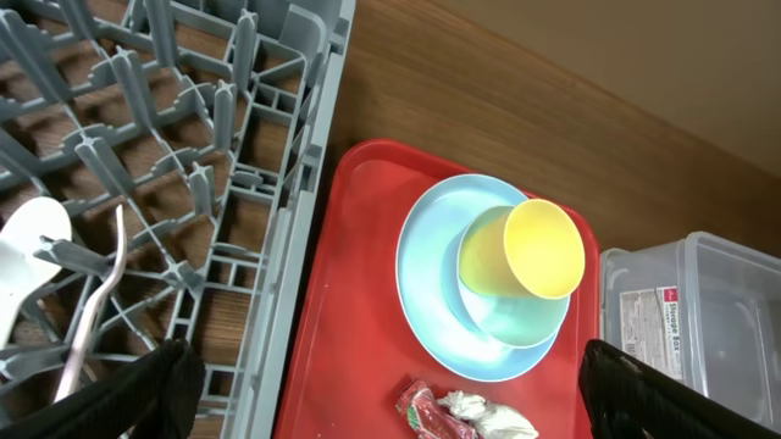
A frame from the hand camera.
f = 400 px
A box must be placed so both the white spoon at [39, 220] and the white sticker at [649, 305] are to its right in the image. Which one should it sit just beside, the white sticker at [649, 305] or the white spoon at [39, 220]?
The white spoon.
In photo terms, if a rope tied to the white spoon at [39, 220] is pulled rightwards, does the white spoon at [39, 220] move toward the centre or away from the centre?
Toward the centre.
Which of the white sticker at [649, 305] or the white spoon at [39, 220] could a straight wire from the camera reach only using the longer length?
The white sticker.
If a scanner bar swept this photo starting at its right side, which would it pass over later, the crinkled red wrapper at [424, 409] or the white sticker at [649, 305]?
The crinkled red wrapper.
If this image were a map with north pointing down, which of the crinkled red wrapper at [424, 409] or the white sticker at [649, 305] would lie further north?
The crinkled red wrapper.
